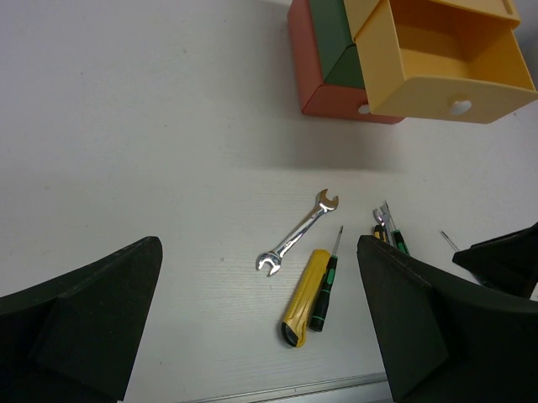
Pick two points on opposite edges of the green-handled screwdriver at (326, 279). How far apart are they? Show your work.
Physical size ≈ 14.4 cm
Opposite edges: (314, 331), (340, 226)
Size in the image = √((340 - 314)² + (331 - 226)²) = 108 px
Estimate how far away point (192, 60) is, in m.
0.463
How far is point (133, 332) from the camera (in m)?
0.120
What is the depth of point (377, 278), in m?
0.124
